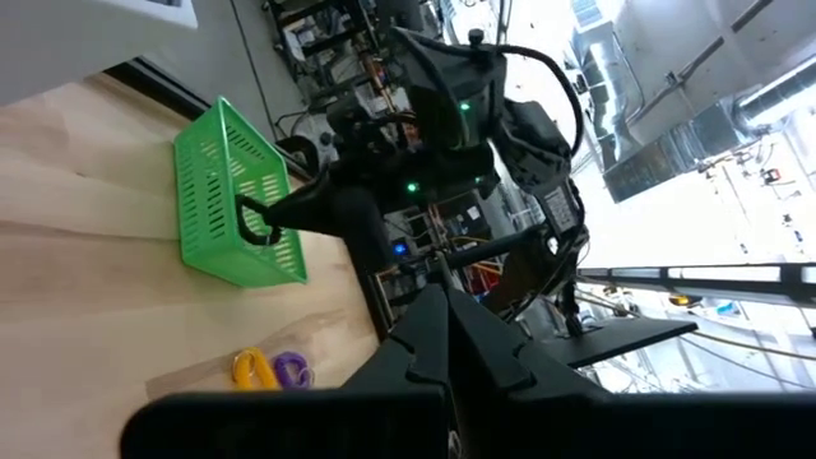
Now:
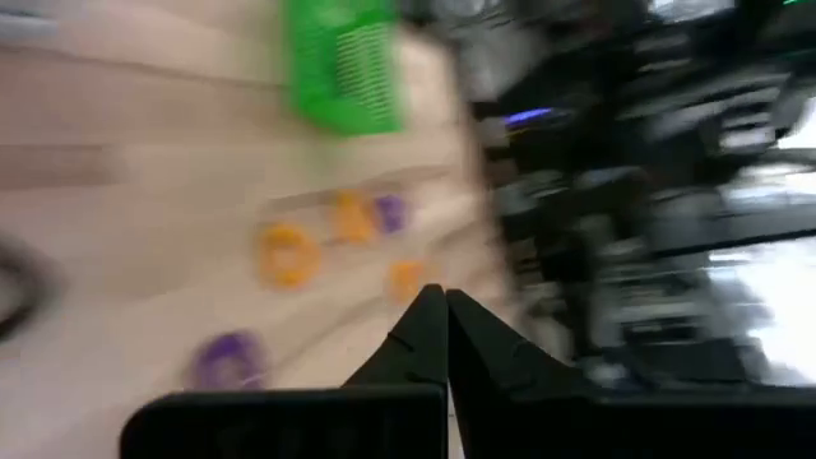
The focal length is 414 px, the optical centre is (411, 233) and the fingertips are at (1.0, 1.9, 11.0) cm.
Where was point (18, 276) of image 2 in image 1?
out of view
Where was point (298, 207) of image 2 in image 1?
[198, 378]
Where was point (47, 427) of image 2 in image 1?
out of view
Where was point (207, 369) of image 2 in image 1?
out of view
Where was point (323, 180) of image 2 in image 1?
[220, 341]
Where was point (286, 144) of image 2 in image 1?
[182, 305]
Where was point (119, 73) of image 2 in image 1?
out of view
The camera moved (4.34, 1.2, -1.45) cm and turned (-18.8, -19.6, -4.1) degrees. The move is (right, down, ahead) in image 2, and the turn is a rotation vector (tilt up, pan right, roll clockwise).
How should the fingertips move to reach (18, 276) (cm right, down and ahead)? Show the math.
Match in image 1: out of view, so can't triangulate
Depth ≈ 17.1 cm
Right of the camera ≈ -16.5 cm
Down from the camera ≈ 1.8 cm
Offset = (right, down, depth) - fingertips = (-16.5, 1.8, 17.1) - (1.0, 1.9, 11.0) = (-17.5, -0.1, 6.1) cm
Between the fingers? no
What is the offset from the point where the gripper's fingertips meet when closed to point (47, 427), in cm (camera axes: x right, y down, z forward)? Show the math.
Match in image 1: out of view, so can't triangulate
Depth ≈ 17.2 cm
Right of the camera ≈ -15.3 cm
Down from the camera ≈ 8.2 cm
Offset = (right, down, depth) - fingertips = (-15.3, 8.2, 17.2) - (1.0, 1.9, 11.0) = (-16.3, 6.3, 6.2) cm
Between the fingers? no
